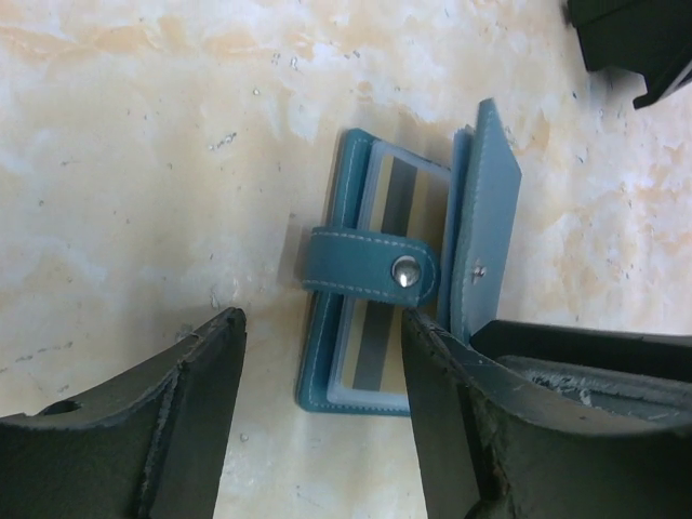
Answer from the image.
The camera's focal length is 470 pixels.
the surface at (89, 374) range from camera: 128 millimetres
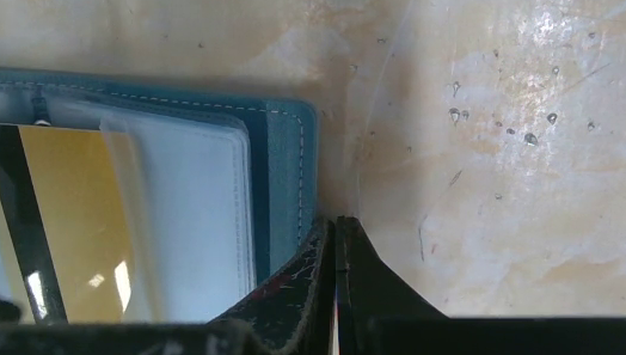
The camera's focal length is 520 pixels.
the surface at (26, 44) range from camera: 147 millimetres
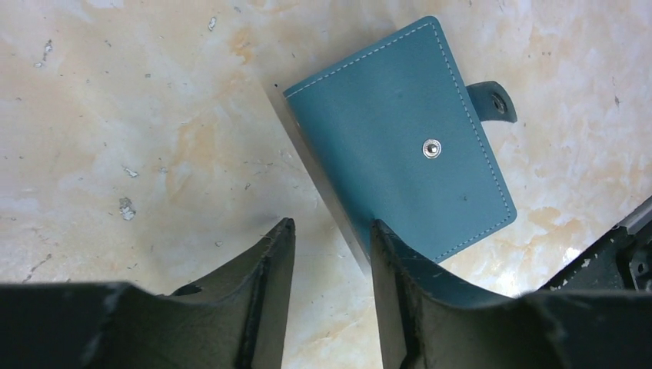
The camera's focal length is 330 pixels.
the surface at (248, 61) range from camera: 148 millimetres
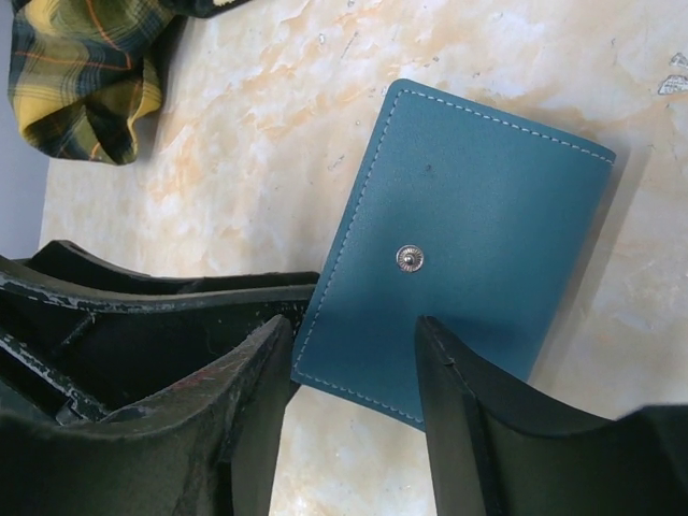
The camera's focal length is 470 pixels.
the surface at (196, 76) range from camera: 336 millimetres
